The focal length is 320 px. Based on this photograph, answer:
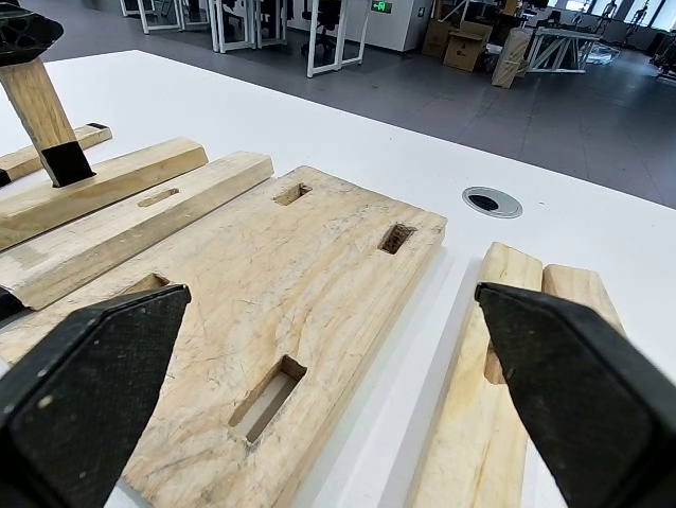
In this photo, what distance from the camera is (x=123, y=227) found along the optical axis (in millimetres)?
201

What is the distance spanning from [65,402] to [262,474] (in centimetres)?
7.7

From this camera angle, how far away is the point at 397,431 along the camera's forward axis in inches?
5.81

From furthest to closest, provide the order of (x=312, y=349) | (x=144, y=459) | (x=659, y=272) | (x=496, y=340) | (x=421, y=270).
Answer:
(x=659, y=272), (x=421, y=270), (x=312, y=349), (x=144, y=459), (x=496, y=340)

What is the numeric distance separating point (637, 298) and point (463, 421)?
0.206 meters

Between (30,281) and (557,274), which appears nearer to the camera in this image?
(30,281)

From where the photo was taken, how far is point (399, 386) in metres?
0.165

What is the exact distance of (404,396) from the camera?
16.2 centimetres

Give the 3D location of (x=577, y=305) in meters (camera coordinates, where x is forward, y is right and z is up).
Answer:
(0.066, 0.049, -0.011)

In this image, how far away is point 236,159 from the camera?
0.291 meters

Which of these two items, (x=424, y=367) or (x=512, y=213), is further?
(x=512, y=213)

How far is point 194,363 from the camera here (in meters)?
0.135

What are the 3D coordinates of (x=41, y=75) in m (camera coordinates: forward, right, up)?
(0.204, -0.186, 0.112)

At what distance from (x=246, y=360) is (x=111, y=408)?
0.078m

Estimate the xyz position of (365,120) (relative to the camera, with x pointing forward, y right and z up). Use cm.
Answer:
(46.7, 3.8, 18.8)

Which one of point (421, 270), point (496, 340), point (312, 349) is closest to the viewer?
point (496, 340)

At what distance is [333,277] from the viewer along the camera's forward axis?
18.4 centimetres

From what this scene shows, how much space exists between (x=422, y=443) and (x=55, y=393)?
14.3 cm

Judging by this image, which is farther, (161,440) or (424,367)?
(424,367)

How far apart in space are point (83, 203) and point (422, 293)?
250 millimetres

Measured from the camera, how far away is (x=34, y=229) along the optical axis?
8.37 inches

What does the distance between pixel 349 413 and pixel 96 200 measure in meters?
0.236

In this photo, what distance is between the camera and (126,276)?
0.555ft
